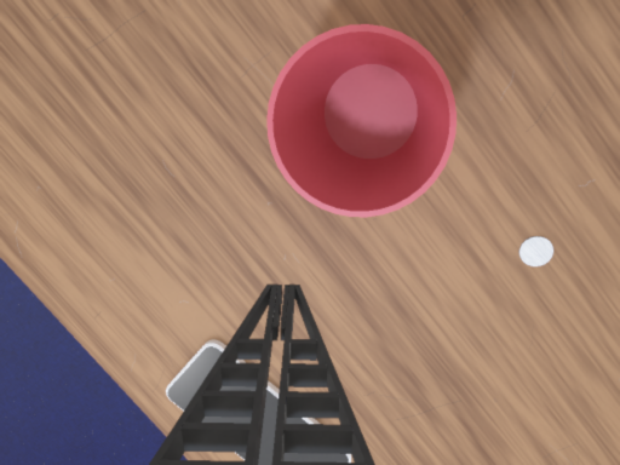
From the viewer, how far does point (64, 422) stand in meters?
1.509

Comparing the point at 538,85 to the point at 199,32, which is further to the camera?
the point at 199,32

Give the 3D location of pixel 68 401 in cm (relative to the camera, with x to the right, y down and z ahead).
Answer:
(-71.1, 49.7, 148.1)

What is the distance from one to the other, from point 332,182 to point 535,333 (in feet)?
0.599

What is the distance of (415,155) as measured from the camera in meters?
0.283

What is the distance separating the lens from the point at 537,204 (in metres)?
0.318

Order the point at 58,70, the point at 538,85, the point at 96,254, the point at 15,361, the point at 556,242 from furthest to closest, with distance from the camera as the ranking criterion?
the point at 15,361 → the point at 96,254 → the point at 58,70 → the point at 556,242 → the point at 538,85

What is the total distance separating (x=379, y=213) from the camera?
0.835ft

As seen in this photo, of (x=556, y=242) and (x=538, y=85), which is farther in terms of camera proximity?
(x=556, y=242)

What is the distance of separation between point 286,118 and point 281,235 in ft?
0.363

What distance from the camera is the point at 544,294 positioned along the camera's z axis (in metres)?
0.335

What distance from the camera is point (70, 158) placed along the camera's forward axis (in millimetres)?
368

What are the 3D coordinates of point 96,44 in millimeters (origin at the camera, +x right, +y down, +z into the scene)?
(-144, -126, 338)

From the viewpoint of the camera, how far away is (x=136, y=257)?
384 millimetres

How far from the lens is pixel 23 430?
1.552m

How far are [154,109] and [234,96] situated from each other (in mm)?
58

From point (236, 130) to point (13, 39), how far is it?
6.63 inches
